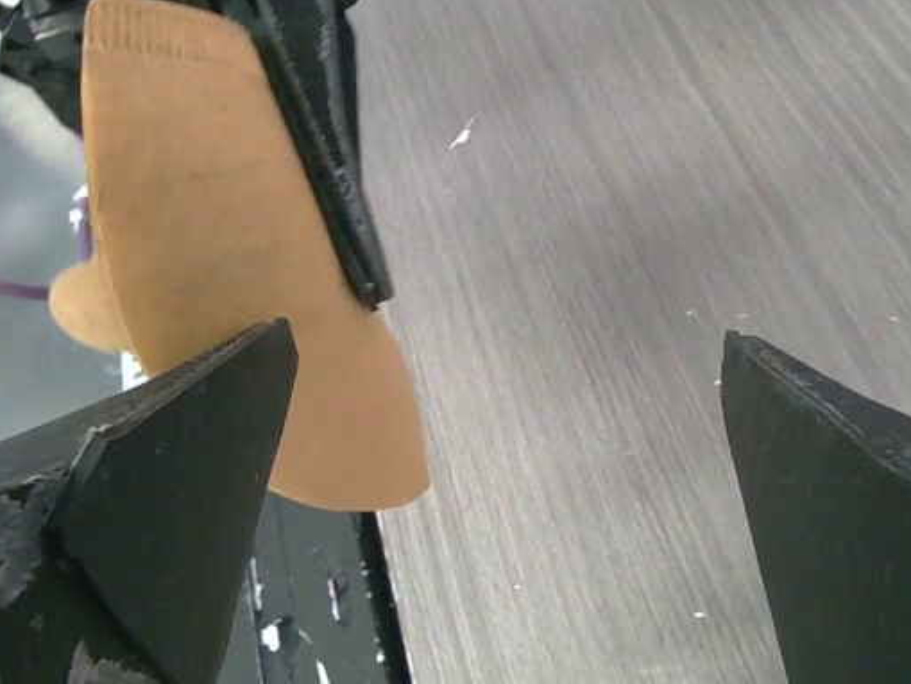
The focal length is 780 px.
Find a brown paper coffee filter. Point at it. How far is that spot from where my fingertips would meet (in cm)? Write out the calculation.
Where the fingertips would meet: pixel (502, 344), depth ≈ 14.9 cm
Brown paper coffee filter: pixel (215, 249), depth ≈ 14.2 cm
Ahead = object depth − fingertip depth = 14.2 − 14.9 = -0.7 cm
Right of the fingertips ≈ -5.2 cm
Down from the fingertips ≈ -1.8 cm
Total distance = √(ahead² + right² + down²) = √((-0.7)² + (-5.2)² + (-1.8)²) = 5.5 cm
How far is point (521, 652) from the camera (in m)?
0.325
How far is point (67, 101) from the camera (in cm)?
38.9
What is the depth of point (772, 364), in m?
0.121
